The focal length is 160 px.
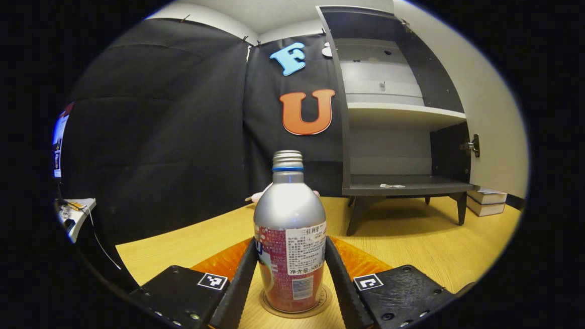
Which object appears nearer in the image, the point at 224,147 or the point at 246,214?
the point at 246,214

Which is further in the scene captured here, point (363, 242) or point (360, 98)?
point (360, 98)

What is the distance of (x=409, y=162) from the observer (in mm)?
452

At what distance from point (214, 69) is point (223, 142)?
1.761 ft

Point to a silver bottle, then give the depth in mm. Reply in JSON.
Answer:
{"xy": [288, 210], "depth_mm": 101}

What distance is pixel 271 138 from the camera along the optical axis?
32.12 inches

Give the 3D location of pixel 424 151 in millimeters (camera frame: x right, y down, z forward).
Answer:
(465, -58, 427)

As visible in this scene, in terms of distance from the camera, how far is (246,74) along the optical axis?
89.1 cm

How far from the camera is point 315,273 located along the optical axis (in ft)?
0.323

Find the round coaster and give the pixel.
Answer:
(322, 302)

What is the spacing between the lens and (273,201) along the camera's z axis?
108mm

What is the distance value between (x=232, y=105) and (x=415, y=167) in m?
0.939

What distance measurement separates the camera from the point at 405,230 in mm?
295

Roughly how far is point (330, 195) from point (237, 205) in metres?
0.499

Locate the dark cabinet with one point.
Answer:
(403, 182)

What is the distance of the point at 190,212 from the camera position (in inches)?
25.23

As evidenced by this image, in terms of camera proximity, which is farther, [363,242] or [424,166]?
[424,166]

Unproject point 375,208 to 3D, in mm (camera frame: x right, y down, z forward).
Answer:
(286, 169, 485)

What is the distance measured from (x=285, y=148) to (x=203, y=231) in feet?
1.864

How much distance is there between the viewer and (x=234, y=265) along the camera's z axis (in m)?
0.084
